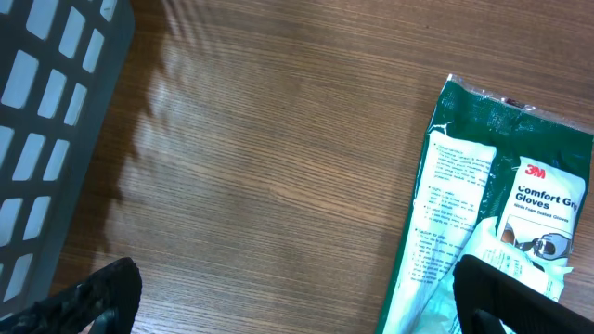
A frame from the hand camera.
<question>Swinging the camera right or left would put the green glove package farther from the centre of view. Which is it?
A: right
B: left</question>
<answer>B</answer>
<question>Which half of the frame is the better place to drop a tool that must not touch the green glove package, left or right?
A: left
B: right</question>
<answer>A</answer>
